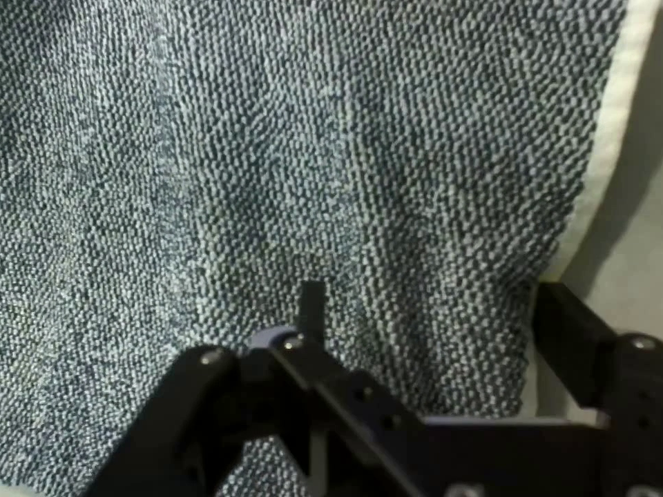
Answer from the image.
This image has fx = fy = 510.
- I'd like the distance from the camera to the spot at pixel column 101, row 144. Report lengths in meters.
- about 0.221 meters
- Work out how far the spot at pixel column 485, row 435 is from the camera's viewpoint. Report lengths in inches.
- about 3.6 inches
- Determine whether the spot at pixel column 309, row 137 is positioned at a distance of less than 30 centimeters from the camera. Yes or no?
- yes
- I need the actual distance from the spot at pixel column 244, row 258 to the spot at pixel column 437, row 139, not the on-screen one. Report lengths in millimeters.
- about 82 millimeters
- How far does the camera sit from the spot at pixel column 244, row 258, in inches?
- about 7.5 inches
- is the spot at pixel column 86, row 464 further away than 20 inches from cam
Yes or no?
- no
